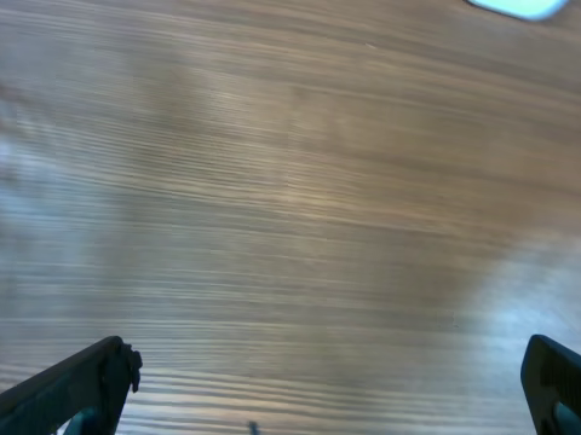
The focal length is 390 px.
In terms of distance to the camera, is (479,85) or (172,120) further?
(479,85)

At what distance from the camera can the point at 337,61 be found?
320mm

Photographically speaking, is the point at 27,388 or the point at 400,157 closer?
the point at 27,388

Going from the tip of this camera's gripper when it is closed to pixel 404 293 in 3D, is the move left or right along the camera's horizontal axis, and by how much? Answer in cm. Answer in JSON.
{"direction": "right", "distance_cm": 8.2}

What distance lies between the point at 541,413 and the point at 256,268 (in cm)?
22.3

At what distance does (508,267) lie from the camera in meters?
0.316

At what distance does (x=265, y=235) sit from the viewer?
0.294 meters

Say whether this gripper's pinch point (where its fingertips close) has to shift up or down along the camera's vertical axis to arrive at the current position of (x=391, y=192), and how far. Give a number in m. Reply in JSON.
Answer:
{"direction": "up", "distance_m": 0.054}

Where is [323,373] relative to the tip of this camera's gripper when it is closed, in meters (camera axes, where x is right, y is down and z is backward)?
(0.017, 0.081, -0.191)

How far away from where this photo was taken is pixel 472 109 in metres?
0.331

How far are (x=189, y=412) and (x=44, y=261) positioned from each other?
139mm

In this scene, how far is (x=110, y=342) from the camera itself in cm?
9.3

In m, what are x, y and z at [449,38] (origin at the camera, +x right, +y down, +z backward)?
(0.142, -0.161, -0.337)

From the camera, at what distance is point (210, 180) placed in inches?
11.58

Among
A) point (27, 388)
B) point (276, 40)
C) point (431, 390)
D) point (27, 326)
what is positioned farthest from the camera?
point (276, 40)

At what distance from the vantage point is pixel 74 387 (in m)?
0.079

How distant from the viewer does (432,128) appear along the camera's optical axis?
0.323 m

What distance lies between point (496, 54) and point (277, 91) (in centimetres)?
20.7

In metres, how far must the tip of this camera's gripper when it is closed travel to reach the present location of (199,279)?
0.202

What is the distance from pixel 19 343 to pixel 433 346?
0.287m

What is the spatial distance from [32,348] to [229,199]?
0.516 feet

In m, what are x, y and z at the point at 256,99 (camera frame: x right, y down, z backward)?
(-0.026, -0.091, -0.307)

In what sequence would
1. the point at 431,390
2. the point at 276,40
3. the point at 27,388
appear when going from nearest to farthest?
the point at 27,388 → the point at 431,390 → the point at 276,40

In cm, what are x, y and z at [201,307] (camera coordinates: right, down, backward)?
(-6.2, 6.3, -28.1)

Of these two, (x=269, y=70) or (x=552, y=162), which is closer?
(x=269, y=70)

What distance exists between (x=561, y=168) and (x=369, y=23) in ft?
0.710

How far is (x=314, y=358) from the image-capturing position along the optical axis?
0.939 ft
